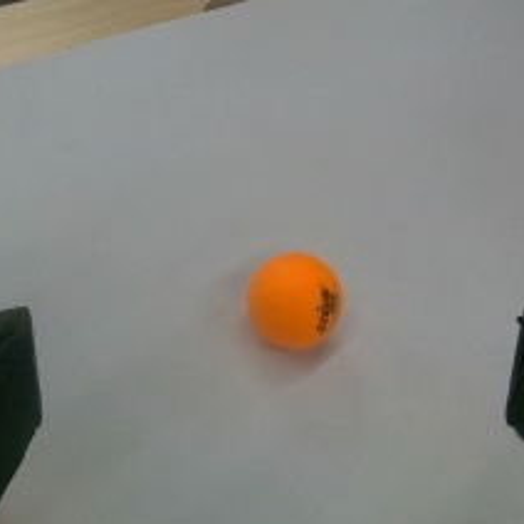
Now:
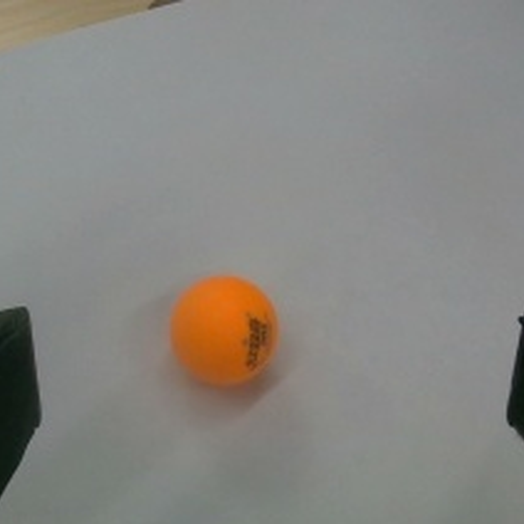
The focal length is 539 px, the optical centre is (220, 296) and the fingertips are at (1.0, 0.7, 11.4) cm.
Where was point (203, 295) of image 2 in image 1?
[277, 268]
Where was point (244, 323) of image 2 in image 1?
[317, 293]
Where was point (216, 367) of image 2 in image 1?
[286, 332]
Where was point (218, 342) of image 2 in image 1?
[290, 310]
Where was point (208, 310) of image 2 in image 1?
[281, 282]
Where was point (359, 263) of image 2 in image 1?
[409, 248]
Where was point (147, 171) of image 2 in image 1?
[213, 160]
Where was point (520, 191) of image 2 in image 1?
out of view
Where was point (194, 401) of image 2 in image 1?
[264, 362]
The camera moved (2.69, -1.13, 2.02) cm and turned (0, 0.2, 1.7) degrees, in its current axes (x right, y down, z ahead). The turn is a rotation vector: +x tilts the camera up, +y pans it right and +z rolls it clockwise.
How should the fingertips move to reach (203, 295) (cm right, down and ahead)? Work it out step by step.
In image 1: (277, 268)
Lens distortion: small
Without the rotation = (277, 268) rotated by (0, -0.2, -1.7) degrees = (274, 266)
Shift in x = 274 - 203 = 71 px
Pixels from centre = 274 - 220 = 54 px
Depth = (focal length × move right - pixels from centre × move ahead) / shift = (539 × 2.69 - 54 × 2.02) / 71 = (1449.91 - 109.08) / 71 = 1340.83 / 71 = 18.9 cm
Right of the camera = (x - centre x) × depth / focal length = (203 - 220) × 18.9 / 539 = -0.6 cm
Down from the camera = (y - centre y) × depth / focal length = (295 - 296) × 18.9 / 539 = 0.0 cm
From the fingertips = (right, down, depth) - fingertips = (-0.6, 0.0, 18.9) - (1.0, 0.7, 11.4) = (-1.6, -0.7, 7.5) cm
Between the fingers? no
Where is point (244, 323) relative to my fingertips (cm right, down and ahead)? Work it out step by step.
In image 1: (317, 293)
Lens distortion: small
Without the rotation = (317, 293) rotated by (0, -0.2, -1.7) degrees = (315, 290)
Shift in x = 315 - 244 = 71 px
Pixels from centre = 315 - 220 = 95 px
Depth = (focal length × move right - pixels from centre × move ahead) / shift = (539 × 2.69 - 95 × 2.02) / 71 = (1449.91 - 191.9) / 71 = 1258.01 / 71 = 17.7 cm
Right of the camera = (x - centre x) × depth / focal length = (244 - 220) × 17.7 / 539 = 0.8 cm
Down from the camera = (y - centre y) × depth / focal length = (323 - 296) × 17.7 / 539 = 0.9 cm
From the fingertips = (right, down, depth) - fingertips = (0.8, 0.9, 17.7) - (1.0, 0.7, 11.4) = (-0.2, 0.2, 6.3) cm
Between the fingers? no
